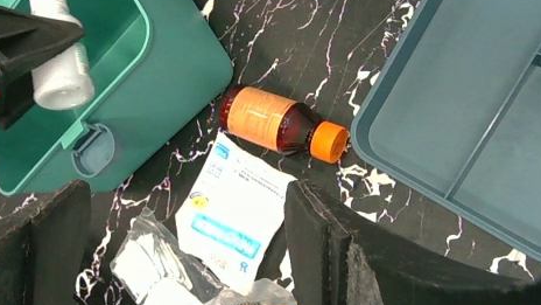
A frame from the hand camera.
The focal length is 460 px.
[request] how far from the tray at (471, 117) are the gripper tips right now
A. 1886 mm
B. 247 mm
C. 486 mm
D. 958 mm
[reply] B
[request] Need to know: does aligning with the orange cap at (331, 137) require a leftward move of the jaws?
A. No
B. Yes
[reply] A
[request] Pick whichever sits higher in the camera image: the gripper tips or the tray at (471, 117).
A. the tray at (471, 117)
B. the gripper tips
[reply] A
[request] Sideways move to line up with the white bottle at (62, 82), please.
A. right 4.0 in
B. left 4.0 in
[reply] B
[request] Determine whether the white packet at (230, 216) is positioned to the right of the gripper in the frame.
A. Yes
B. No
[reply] A
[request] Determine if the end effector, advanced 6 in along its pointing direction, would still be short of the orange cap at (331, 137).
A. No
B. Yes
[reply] A
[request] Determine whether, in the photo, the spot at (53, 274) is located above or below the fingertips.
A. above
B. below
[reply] B
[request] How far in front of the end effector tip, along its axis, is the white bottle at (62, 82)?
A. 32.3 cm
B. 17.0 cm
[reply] B
